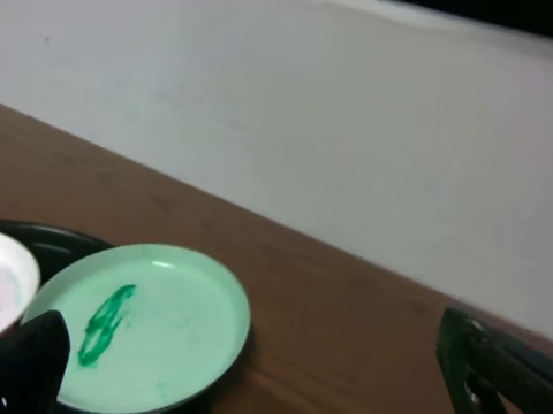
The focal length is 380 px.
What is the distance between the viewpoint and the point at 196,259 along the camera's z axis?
0.397 meters

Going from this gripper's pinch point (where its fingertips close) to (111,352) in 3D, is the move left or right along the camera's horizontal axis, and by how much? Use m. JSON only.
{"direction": "left", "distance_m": 0.129}

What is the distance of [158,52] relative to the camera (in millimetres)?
625

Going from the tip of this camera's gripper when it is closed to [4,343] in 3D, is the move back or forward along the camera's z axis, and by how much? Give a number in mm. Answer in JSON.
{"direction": "back", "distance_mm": 25}

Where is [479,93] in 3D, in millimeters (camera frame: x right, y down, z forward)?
(279, -157, 536)

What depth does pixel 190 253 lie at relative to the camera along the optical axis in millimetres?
400

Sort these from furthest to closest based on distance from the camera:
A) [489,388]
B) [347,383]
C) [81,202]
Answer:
[81,202]
[347,383]
[489,388]

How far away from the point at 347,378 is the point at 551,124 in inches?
17.08

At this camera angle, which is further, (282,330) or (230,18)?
(230,18)

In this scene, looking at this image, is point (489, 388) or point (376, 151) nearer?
point (489, 388)

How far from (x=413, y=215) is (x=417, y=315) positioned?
0.510 feet

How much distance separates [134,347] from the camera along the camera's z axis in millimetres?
309

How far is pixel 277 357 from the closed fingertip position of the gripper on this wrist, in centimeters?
30.3

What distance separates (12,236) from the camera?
38.3cm

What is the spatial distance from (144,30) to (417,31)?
1.425 feet

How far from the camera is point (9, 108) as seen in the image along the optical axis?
75.8cm

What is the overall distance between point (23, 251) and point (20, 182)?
0.723 feet

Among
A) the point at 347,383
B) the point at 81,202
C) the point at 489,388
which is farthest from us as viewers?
the point at 81,202

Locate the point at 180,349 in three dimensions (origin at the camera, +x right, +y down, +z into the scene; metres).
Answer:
(-0.085, 0.125, 0.322)

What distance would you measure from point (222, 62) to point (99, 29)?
0.811 ft

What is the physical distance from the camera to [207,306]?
36.6 cm

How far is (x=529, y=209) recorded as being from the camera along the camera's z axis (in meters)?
0.562

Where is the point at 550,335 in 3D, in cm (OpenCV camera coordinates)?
(41.7, 19.7, 60.5)

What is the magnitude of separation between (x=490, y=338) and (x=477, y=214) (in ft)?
1.846

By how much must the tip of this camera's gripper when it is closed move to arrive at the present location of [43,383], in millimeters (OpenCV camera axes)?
(-46, 6, -13)

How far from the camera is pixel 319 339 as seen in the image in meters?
0.422
